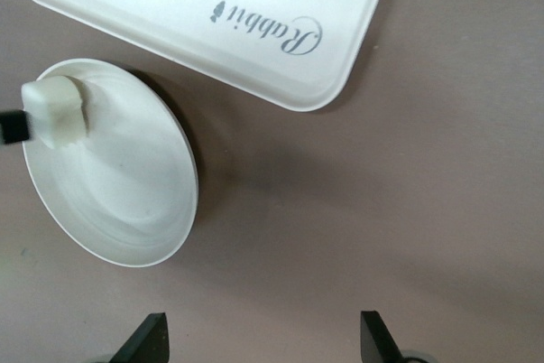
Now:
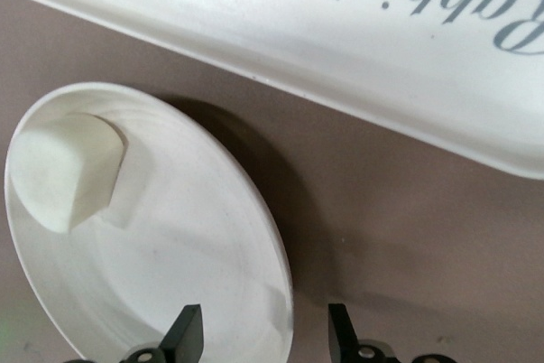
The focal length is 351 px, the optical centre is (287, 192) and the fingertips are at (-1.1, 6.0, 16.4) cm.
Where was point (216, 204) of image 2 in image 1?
[156, 132]
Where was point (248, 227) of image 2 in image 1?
[175, 145]
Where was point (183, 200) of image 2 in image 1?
[136, 130]
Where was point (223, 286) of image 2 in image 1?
[162, 184]
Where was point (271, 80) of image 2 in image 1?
[183, 62]
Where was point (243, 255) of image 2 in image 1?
[173, 163]
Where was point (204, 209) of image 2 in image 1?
[149, 136]
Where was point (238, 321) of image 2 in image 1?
[171, 206]
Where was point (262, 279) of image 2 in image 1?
[184, 176]
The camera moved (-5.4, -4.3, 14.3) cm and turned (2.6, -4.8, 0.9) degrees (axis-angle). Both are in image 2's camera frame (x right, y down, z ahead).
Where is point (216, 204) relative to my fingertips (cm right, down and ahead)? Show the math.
Same point in image 1: (156, 132)
Lens distortion: small
Without the rotation = (156, 132) rotated by (-2.6, 4.8, -0.9) degrees = (189, 151)
Parallax in y = 151 - 204 = -53 px
Pixels from centre = 151 - 192 = -41 px
Depth = (focal length · move down - pixels from centre · move ahead) / parallax = (351 · (-4.3) - (-41) · 14.3) / (-53) = (-1509.3 - (-586.3)) / (-53) = -923 / (-53) = 17.4 cm
Right of the camera = (x - centre x) · depth / focal length = (216 - 287) · 17.4 / 351 = -3.5 cm
Down from the camera = (y - centre y) · depth / focal length = (204 - 192) · 17.4 / 351 = 0.6 cm
From the fingertips = (right, down, depth) - fingertips = (-3.5, 0.6, 17.4) - (-1.1, 6.0, 16.4) = (-2.4, -5.4, 1.0) cm
Between the fingers? no
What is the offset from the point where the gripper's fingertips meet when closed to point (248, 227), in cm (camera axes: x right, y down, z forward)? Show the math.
Same point in image 1: (175, 145)
Lens distortion: small
Without the rotation = (175, 145) rotated by (-2.6, 4.8, -0.9) degrees = (207, 163)
Parallax in y = 163 - 227 = -64 px
Pixels from centre = 163 - 192 = -29 px
Depth = (focal length · move down - pixels from centre · move ahead) / parallax = (351 · (-4.3) - (-29) · 14.3) / (-64) = (-1509.3 - (-414.7)) / (-64) = -1094.6 / (-64) = 17.1 cm
Right of the camera = (x - centre x) · depth / focal length = (248 - 287) · 17.1 / 351 = -1.9 cm
Down from the camera = (y - centre y) · depth / focal length = (227 - 192) · 17.1 / 351 = 1.7 cm
From the fingertips = (right, down, depth) - fingertips = (-1.9, 1.7, 17.1) - (-1.1, 6.0, 16.4) = (-0.8, -4.3, 0.7) cm
Between the fingers? no
